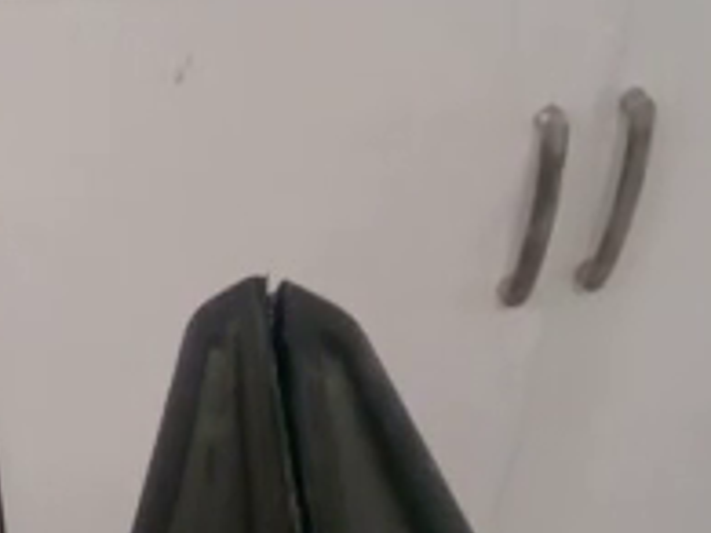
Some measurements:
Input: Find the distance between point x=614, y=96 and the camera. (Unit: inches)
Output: 19.7 inches
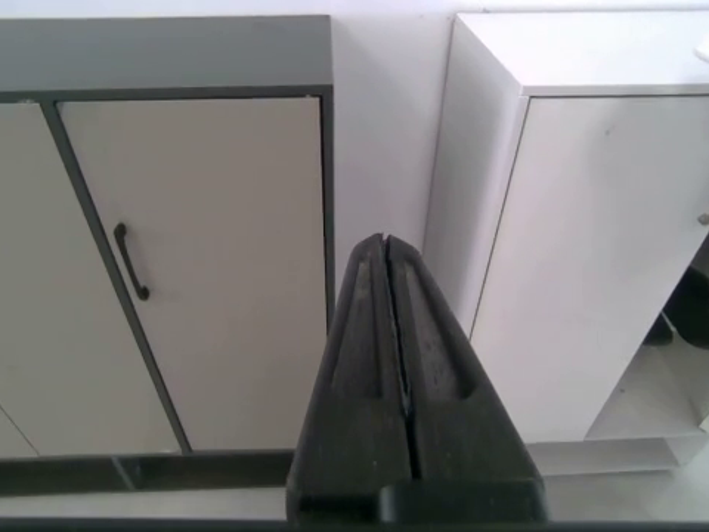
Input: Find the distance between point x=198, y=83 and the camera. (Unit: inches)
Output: 17.0 inches
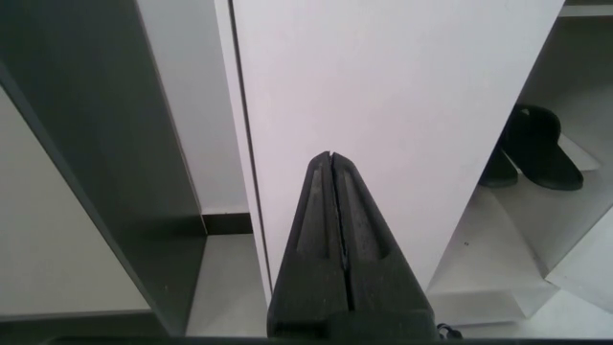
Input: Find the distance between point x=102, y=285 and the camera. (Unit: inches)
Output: 17.7 inches
